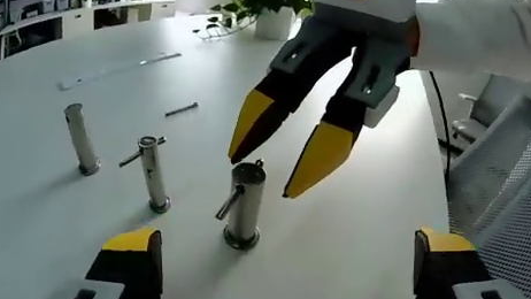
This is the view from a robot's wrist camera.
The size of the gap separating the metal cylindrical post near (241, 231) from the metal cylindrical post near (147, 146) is 5 cm.
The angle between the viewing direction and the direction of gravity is 54°.
